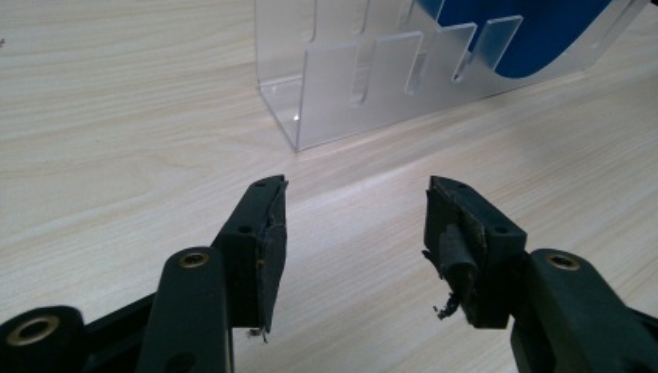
**Question:** Can you tell if the surface at (429,311) is closer to the camera than the surface at (292,41)?
**Answer:** yes

**Question:** Can you tell if the surface at (213,201) is closer to the camera than the surface at (247,66)?
**Answer:** yes

**Question:** Could you estimate how far the surface at (48,149) is from the camera? Reply in plain English.
**Answer:** Approximately 0.181 m.

**Question:** How far into the scene is the surface at (287,280), counting from the camera? Reply in plain English.
**Answer:** 0.157 m or so.

**Question:** What is the depth value of the surface at (373,261)? Reply in plain English.
**Answer:** 0.169 m or so.

